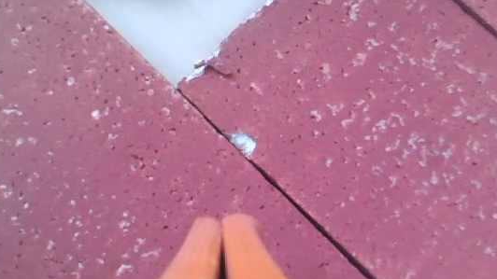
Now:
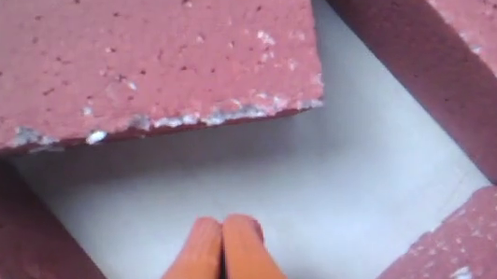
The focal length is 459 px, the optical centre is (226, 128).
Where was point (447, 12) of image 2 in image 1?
out of view
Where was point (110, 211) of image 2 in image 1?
out of view
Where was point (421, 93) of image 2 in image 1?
out of view
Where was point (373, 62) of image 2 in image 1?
out of view
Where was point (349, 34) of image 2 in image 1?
out of view
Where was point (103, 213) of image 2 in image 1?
out of view
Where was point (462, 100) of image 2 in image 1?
out of view
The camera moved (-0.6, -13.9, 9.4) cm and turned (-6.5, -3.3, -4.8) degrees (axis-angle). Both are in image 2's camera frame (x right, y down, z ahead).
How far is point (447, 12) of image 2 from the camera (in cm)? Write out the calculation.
Match in image 1: out of view, so can't triangulate
Estimated depth ≈ 11.4 cm
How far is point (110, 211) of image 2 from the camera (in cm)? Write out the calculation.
Match in image 1: out of view, so can't triangulate
Estimated depth ≈ 16.0 cm
